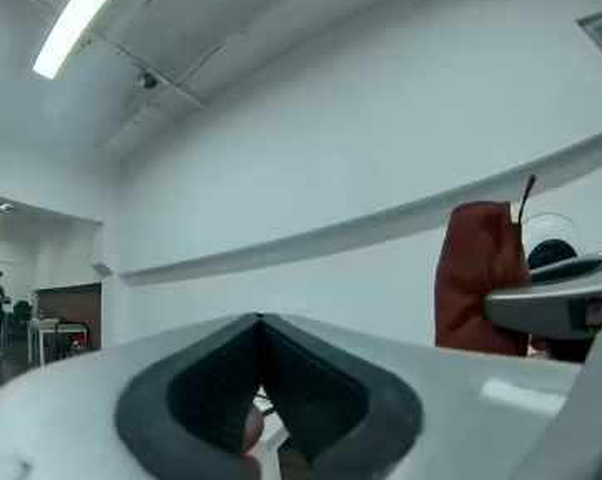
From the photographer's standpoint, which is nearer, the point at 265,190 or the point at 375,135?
the point at 375,135

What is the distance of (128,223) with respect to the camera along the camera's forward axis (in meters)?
2.387

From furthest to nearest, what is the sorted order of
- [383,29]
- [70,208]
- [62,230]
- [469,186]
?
[62,230] → [70,208] → [383,29] → [469,186]

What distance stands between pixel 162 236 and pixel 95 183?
128.4cm

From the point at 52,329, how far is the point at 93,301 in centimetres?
70.7

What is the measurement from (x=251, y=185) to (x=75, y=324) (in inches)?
130.38

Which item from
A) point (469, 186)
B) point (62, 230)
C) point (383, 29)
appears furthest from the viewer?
point (62, 230)

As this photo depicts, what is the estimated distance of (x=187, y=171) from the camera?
2.041 m

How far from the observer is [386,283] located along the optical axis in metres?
1.448

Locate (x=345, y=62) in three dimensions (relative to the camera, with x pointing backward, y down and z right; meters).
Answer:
(-1.493, -1.223, 0.355)

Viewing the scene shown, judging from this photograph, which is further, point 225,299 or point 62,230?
point 62,230

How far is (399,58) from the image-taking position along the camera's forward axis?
1.334 meters

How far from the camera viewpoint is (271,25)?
4.703ft

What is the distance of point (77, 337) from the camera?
2512mm

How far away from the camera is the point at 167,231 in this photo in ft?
6.794

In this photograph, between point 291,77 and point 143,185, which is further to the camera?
point 143,185

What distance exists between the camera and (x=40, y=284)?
3.938 metres

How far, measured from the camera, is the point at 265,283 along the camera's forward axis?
1765 mm

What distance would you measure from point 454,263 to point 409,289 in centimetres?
130.8

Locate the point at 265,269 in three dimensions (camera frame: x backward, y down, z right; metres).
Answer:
(-1.776, 0.215, -0.247)

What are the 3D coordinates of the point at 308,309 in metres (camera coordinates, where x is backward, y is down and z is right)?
(-1.626, 0.445, 0.052)

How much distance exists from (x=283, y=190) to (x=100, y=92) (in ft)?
6.959

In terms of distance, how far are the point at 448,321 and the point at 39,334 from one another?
4120mm
